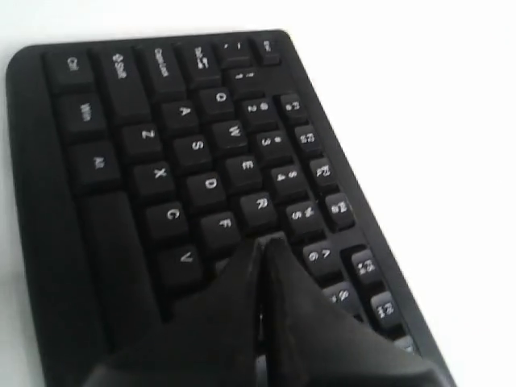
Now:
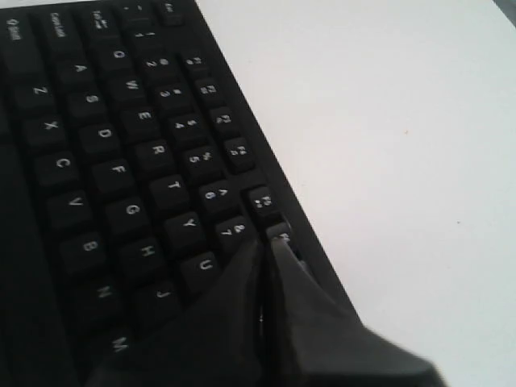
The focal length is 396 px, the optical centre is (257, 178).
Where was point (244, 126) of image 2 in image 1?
[342, 179]
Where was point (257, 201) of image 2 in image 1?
[360, 266]
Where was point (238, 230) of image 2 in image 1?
[342, 297]
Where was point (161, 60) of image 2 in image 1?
[261, 105]
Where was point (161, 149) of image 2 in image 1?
[264, 203]
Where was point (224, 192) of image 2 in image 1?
[326, 253]
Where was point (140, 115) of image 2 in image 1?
[243, 165]
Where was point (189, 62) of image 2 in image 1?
[288, 107]
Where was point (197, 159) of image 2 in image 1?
[299, 215]
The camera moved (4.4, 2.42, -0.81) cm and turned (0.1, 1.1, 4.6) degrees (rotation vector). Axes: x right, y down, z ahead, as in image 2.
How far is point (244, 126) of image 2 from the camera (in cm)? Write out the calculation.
Match in image 1: (342, 179)
Lens distortion: small
Corrected for the turn = (342, 179) rotated by (-0.1, -1.1, -4.6) degrees = (334, 173)
Disparity in x = 334 - 244 = 90 px
Pixels from centre = 334 - 257 = 77 px
Depth = (focal length · move right - pixels from centre · move ahead) / disparity = (396 · 4.4 - 77 · (-0.81)) / 90 = (1742.4 - (-62.37)) / 90 = 1804.77 / 90 = 20.1 cm
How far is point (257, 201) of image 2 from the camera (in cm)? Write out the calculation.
Match in image 1: (360, 266)
Lens distortion: small
Corrected for the turn = (360, 266) rotated by (-0.1, -1.1, -4.6) degrees = (359, 258)
Disparity in x = 359 - 257 = 102 px
Pixels from centre = 359 - 257 = 102 px
Depth = (focal length · move right - pixels from centre · move ahead) / disparity = (396 · 4.4 - 102 · (-0.81)) / 102 = (1742.4 - (-82.62)) / 102 = 1825.02 / 102 = 17.9 cm
